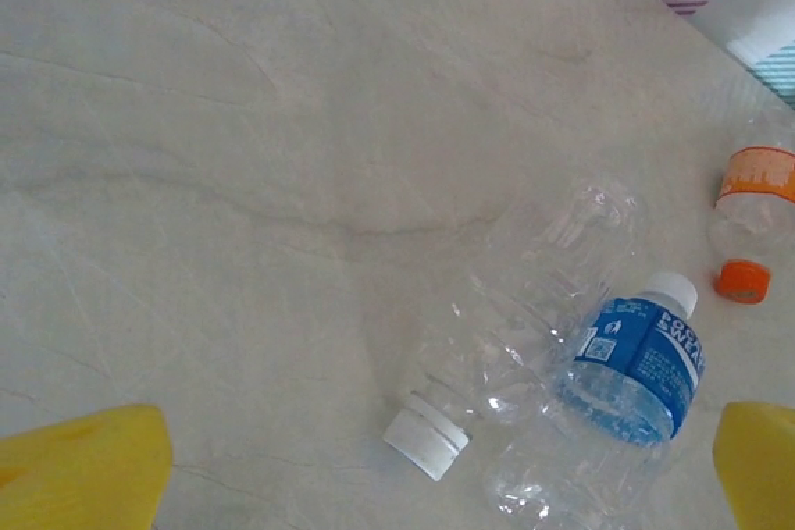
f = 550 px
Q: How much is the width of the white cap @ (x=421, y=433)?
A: 29 mm
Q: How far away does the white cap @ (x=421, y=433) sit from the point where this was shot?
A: 219 mm
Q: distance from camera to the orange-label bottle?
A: 390 mm
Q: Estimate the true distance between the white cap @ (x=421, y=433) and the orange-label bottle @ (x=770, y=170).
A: 324 mm
